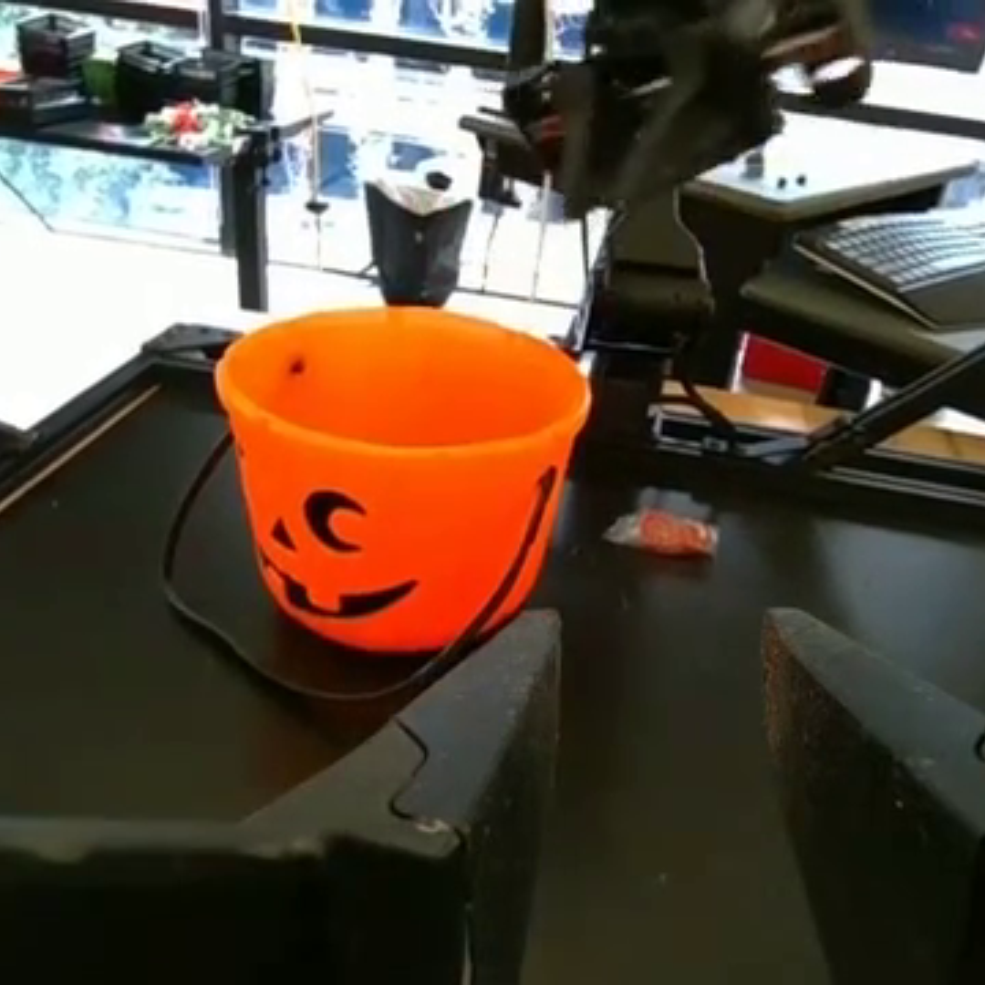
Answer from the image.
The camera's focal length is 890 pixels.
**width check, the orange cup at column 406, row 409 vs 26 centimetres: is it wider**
nope

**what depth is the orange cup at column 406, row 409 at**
51.7 centimetres

